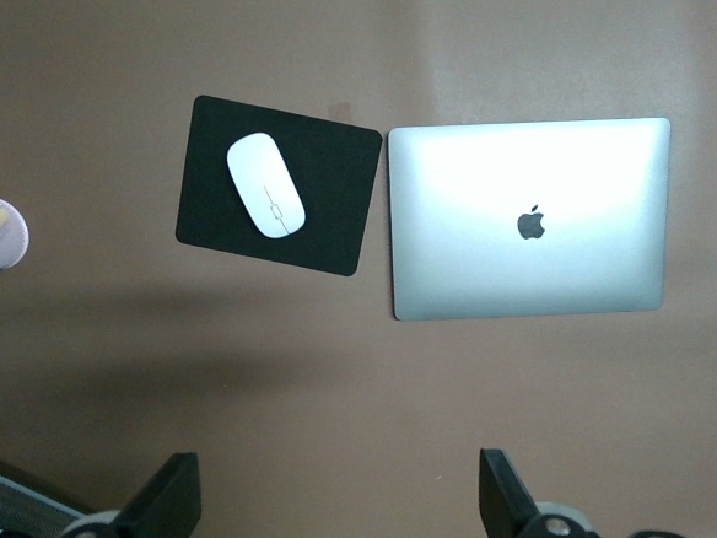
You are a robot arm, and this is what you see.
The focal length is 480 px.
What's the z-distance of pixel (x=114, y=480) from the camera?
0.579 m
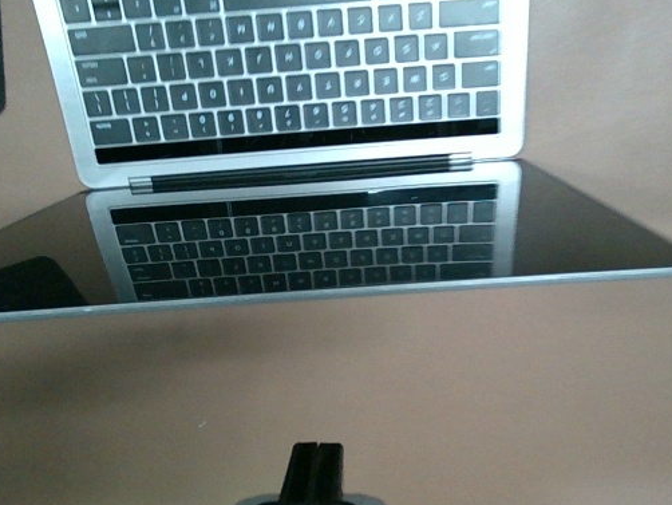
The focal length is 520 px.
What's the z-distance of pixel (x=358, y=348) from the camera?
0.405 m
